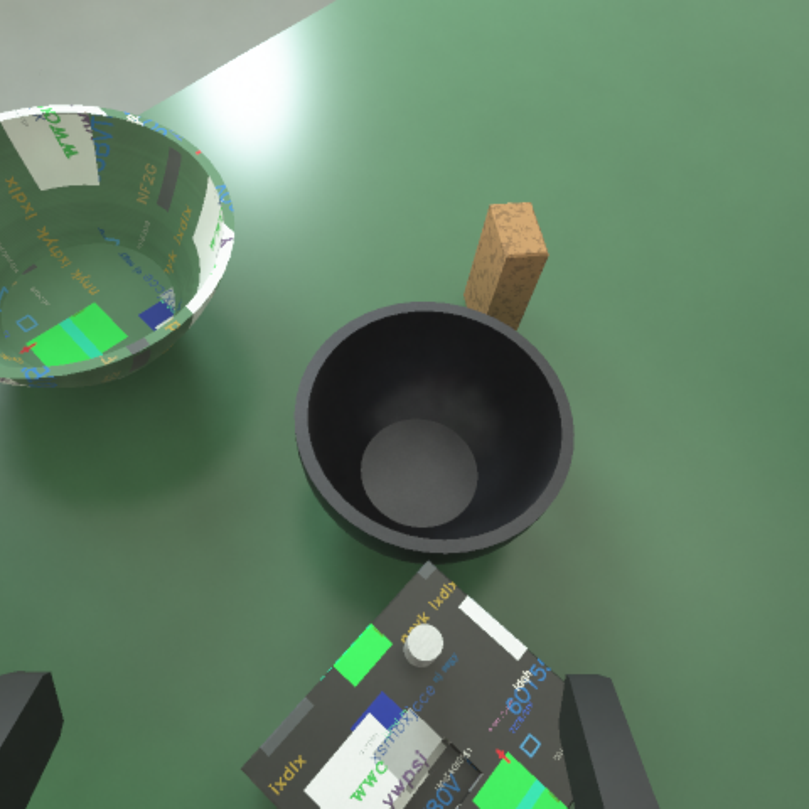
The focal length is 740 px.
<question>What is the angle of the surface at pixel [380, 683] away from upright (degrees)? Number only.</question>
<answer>90</answer>
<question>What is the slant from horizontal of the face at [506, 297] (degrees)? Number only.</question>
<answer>90</answer>
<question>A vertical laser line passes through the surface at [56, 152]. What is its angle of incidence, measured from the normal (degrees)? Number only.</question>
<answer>65</answer>
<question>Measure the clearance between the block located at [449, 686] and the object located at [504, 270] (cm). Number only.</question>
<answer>10.3</answer>
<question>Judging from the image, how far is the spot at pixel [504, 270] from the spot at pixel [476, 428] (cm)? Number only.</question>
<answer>5.4</answer>
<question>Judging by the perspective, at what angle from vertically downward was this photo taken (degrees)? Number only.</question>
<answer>29</answer>
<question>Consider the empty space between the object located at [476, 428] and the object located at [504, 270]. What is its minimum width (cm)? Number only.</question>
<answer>1.9</answer>
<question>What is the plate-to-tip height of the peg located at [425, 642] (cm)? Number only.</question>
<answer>0.9</answer>
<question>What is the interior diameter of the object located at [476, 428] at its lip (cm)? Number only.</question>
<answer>7.4</answer>
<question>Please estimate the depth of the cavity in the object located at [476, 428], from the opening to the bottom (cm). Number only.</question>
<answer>4.0</answer>
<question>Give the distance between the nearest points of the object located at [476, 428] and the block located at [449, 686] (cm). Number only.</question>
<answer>0.4</answer>
